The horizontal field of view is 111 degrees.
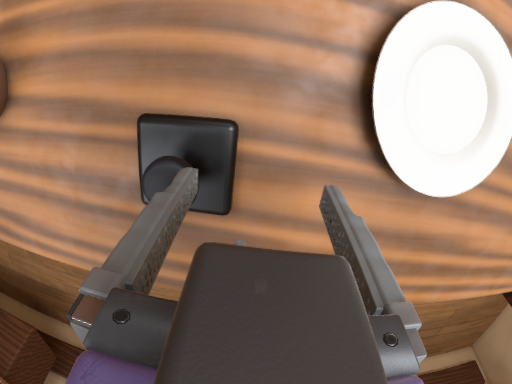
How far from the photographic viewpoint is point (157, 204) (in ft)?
0.388

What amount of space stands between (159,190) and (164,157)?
25mm

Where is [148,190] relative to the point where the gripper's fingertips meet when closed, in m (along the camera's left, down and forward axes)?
(0.083, 0.001, 0.016)

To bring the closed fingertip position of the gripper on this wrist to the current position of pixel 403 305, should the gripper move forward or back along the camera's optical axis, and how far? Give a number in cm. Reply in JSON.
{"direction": "back", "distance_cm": 9.3}

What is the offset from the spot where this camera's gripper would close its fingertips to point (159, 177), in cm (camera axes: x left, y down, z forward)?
(7.2, -0.8, 1.1)

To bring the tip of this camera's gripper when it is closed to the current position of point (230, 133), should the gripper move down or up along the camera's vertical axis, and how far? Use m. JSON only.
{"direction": "up", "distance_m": 0.044}

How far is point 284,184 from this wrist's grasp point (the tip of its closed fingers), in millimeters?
67

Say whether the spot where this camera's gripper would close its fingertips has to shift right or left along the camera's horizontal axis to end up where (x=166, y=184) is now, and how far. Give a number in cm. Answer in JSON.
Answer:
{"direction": "left", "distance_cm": 6.7}

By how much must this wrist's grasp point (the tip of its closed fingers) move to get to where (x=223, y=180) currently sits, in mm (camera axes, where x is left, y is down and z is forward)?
(30, -7, 53)

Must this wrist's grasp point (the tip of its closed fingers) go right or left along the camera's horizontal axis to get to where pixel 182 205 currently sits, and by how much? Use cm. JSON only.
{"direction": "left", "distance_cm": 4.1}

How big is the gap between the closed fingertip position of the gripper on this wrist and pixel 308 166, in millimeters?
72

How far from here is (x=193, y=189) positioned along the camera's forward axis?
157 mm

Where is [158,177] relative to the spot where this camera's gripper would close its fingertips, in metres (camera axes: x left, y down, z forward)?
(0.073, -0.008, 0.011)

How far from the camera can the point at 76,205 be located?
0.251m

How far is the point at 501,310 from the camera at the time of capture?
175.6cm

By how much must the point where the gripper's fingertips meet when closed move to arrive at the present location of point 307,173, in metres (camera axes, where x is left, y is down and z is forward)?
(-0.042, -0.014, 0.058)

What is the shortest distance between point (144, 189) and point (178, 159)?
3.5 centimetres

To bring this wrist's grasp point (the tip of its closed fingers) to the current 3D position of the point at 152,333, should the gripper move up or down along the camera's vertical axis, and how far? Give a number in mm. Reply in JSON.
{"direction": "down", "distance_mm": 35}

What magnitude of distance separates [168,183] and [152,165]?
1.7cm

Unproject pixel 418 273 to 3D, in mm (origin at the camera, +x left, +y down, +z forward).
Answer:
(-207, 104, 280)
